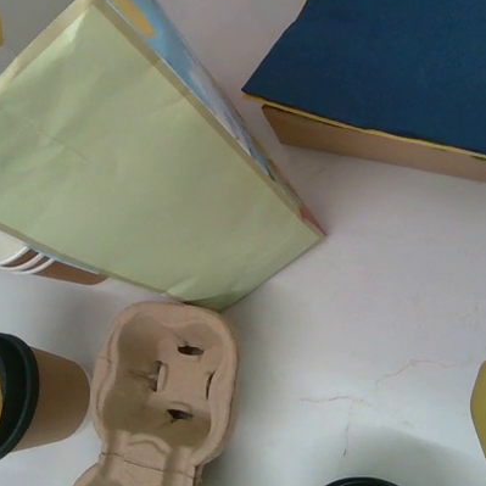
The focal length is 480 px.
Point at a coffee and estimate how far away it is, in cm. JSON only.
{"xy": [49, 391], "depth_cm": 34.6}
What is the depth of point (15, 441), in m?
0.322
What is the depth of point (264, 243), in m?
0.331
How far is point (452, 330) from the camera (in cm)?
32.0
